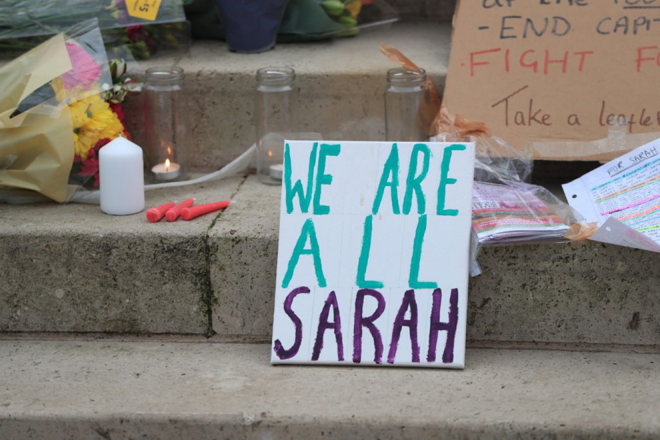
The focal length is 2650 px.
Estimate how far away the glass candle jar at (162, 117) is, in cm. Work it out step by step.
Edges: (163, 67), (169, 182)
True span: about 17.3 cm
Apparent span = sqrt((169 - 163)^2 + (182 - 67)^2) = 115 px
Distance = focal length * true span / apparent span = 2650 * 17.3 / 115 = 398.7 cm
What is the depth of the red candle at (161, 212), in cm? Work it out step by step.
Edges: (145, 216), (175, 205)
True span: about 4.4 cm
Apparent span = sqrt((175 - 145)^2 + (216 - 205)^2) = 32 px
Distance = focal length * true span / apparent span = 2650 * 4.4 / 32 = 364.4 cm
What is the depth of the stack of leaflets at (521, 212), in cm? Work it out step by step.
Edges: (472, 221), (570, 221)
True span: about 13.8 cm
Apparent span = 570 - 472 = 98 px
Distance = focal length * true span / apparent span = 2650 * 13.8 / 98 = 373.2 cm
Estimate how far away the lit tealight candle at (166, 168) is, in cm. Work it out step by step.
Edges: (151, 170), (180, 170)
True span: about 4.4 cm
Apparent span = 180 - 151 = 29 px
Distance = focal length * true span / apparent span = 2650 * 4.4 / 29 = 402.1 cm
